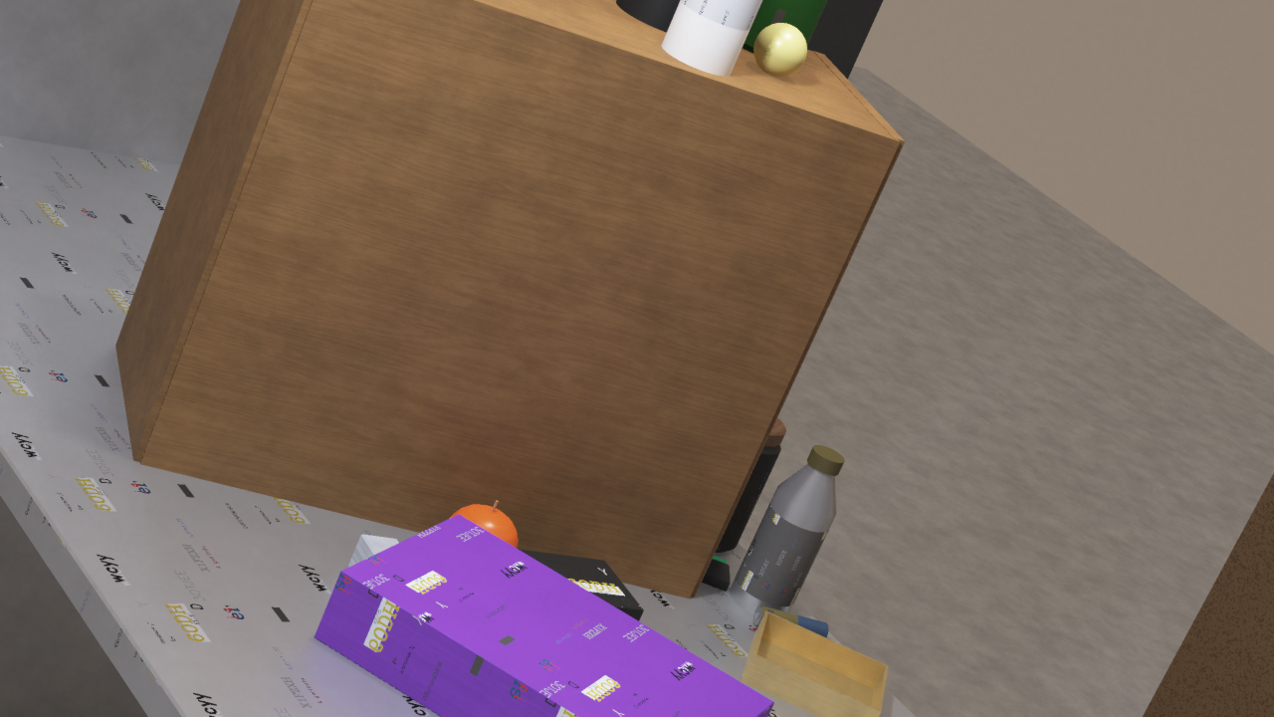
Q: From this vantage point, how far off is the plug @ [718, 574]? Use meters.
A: 2.28 m.
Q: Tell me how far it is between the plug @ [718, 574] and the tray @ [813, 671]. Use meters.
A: 0.14 m.
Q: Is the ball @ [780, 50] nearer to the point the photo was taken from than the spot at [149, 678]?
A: No.
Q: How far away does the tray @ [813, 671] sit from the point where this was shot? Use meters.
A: 2.19 m.
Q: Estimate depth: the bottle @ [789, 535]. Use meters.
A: 2.22 m.
